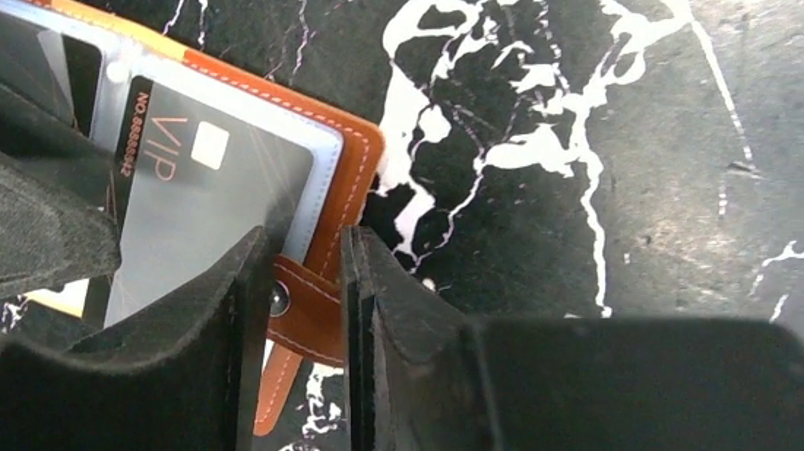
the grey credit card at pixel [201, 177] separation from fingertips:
3.3 centimeters
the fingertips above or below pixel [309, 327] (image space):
above
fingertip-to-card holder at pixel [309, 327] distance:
2.6 centimeters
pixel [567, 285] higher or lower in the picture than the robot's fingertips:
lower
